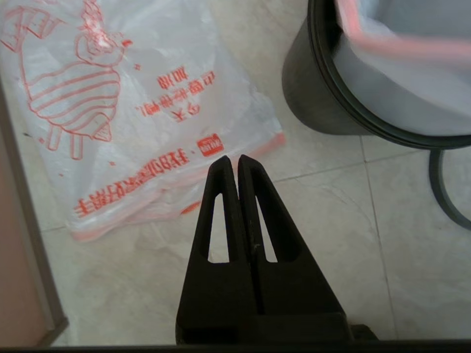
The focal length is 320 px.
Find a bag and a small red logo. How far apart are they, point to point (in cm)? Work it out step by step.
Bag: pixel (144, 104), depth ≈ 52.7 cm
Small red logo: pixel (209, 145), depth ≈ 50.3 cm
Offset in the image plane ≈ 12.8 cm
Depth offset = 52.7 − 50.3 = 2.4 cm
Straight-line distance = √(offset in the image plane² + depth offset²) = √(12.8² + 2.4²) = 13.0 cm
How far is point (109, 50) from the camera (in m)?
0.498
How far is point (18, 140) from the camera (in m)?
0.570
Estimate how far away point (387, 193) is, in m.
0.565
